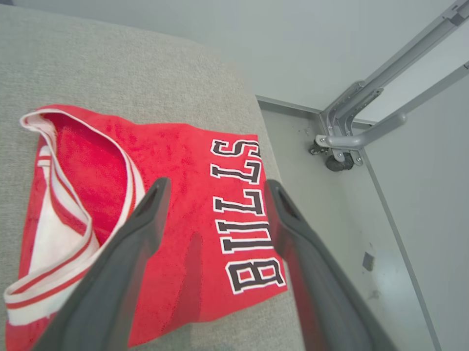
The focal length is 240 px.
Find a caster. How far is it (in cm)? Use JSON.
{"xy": [336, 166], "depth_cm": 75.5}
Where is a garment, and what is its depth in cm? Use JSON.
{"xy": [104, 155], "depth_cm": 18.6}
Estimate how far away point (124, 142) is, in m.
0.191
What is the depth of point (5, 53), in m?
0.223
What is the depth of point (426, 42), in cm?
62.8
